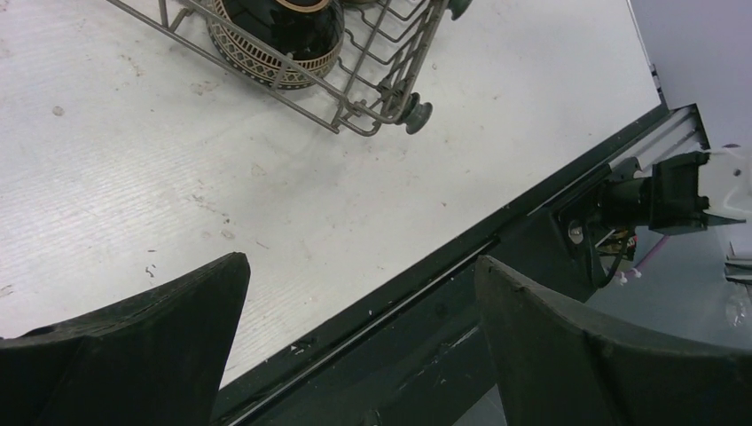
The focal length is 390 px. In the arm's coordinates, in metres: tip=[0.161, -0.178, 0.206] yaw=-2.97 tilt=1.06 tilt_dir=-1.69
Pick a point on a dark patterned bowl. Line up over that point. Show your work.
Dark patterned bowl: pixel (299, 26)
Where the gripper would land: (262, 258)
Error right in the picture ~ 0.005 m
Error up in the picture ~ 0.169 m
Picture right, in the arm's axes = (cos(yaw), sin(yaw)) = (cos(-2.97), sin(-2.97)) = (-0.985, -0.171)
Picture up, in the arm's axes = (-sin(yaw), cos(yaw)) = (0.171, -0.985)
Move = error right * picture right + error up * picture up = 0.005 * (-0.985, -0.171) + 0.169 * (0.171, -0.985) = (0.024, -0.167) m
New position = tip + move = (0.161, -0.178) + (0.024, -0.167) = (0.185, -0.345) m
Length of the move = sqrt(0.024**2 + (-0.167)**2) = 0.169 m
Lined up to begin with (within 0.02 m)? 0.169 >= 0.02, so no
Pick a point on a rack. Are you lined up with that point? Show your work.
Rack: pixel (364, 79)
Where the gripper would land: (262, 258)
Error right in the picture ~ 0.087 m
Error up in the picture ~ 0.174 m
Picture right, in the arm's axes = (cos(yaw), sin(yaw)) = (cos(-2.97), sin(-2.97)) = (-0.985, -0.171)
Picture up, in the arm's axes = (-sin(yaw), cos(yaw)) = (0.171, -0.985)
Move = error right * picture right + error up * picture up = 0.087 * (-0.985, -0.171) + 0.174 * (0.171, -0.985) = (-0.056, -0.186) m
New position = tip + move = (0.161, -0.178) + (-0.056, -0.186) = (0.105, -0.364) m
Length of the move = sqrt((-0.056)**2 + (-0.186)**2) = 0.194 m
Lined up (within 0.02 m)? 0.194 >= 0.02, so no
